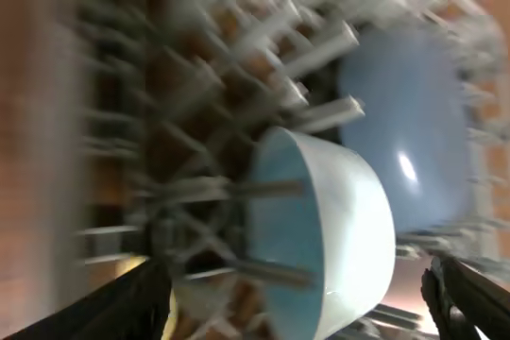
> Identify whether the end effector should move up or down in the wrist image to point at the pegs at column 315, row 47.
Up
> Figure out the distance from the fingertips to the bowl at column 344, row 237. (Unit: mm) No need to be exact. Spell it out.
Forty-seven millimetres
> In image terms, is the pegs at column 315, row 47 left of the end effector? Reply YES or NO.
NO
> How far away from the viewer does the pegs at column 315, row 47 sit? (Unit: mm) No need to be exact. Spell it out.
Two hundred fifty millimetres
